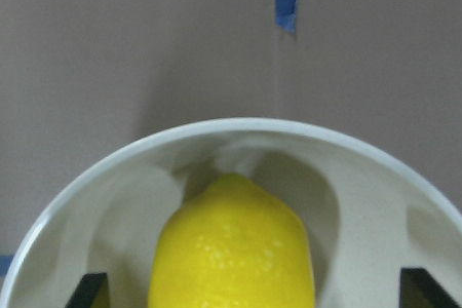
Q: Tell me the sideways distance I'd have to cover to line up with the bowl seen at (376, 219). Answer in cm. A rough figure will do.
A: 6 centimetres to the right
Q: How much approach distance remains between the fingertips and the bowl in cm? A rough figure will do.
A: 4 centimetres
